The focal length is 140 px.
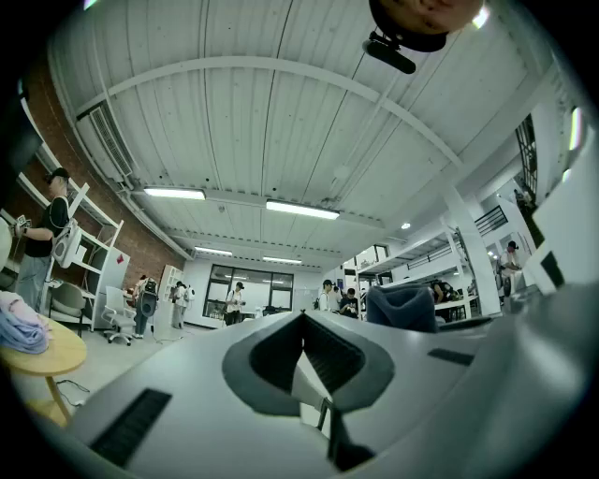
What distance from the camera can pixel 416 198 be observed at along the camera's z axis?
85.66 inches

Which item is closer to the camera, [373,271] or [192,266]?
[373,271]

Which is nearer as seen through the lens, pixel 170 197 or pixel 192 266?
pixel 170 197

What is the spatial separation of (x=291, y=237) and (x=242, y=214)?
143.2 centimetres

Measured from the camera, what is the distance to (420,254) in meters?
1.953

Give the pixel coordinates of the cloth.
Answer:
(402, 305)

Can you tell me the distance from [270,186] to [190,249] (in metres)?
4.745

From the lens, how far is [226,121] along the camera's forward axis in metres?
1.249

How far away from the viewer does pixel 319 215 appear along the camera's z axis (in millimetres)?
2280

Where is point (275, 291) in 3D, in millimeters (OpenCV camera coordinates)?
(-937, 1980, 5287)

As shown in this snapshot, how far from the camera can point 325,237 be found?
12.358 ft

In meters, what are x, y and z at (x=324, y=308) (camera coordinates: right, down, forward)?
(0.476, 1.302, 2.541)

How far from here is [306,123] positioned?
133.4cm

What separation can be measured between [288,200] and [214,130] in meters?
1.604

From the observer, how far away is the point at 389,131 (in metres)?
1.293

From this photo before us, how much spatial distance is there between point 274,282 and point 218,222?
3.232 m

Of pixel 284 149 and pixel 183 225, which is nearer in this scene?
pixel 284 149

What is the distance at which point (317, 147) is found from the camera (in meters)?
1.607
